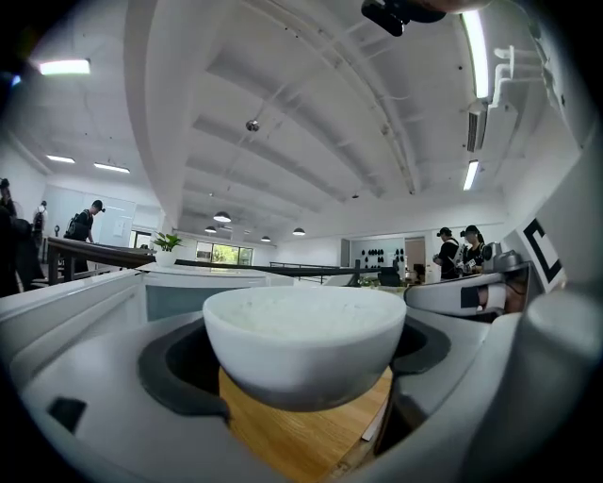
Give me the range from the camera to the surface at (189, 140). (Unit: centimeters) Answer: The camera is 236.6 centimeters from the surface at (189, 140).
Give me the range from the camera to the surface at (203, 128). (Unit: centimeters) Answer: The camera is 214.1 centimeters from the surface at (203, 128).
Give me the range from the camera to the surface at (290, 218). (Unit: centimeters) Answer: The camera is 624.1 centimeters from the surface at (290, 218).
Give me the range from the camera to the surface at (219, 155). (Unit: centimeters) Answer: The camera is 300.0 centimeters from the surface at (219, 155).
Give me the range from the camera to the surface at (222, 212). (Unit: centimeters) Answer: The camera is 367.2 centimeters from the surface at (222, 212).
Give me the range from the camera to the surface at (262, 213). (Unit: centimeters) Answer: The camera is 574.9 centimeters from the surface at (262, 213).
